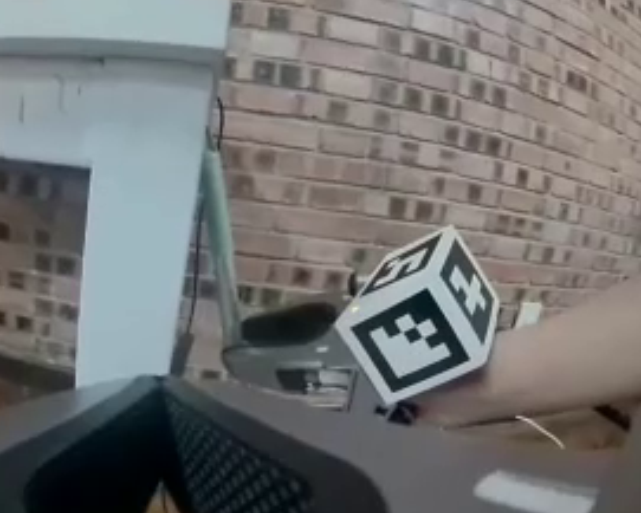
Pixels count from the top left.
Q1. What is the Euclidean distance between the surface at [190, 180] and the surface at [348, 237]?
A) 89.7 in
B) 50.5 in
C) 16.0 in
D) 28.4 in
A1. D) 28.4 in

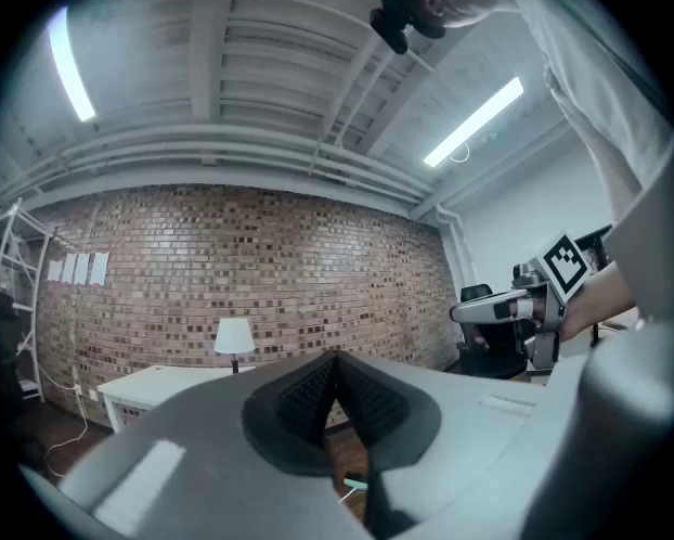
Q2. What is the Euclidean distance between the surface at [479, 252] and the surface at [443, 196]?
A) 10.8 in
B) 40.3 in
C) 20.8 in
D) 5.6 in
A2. B) 40.3 in

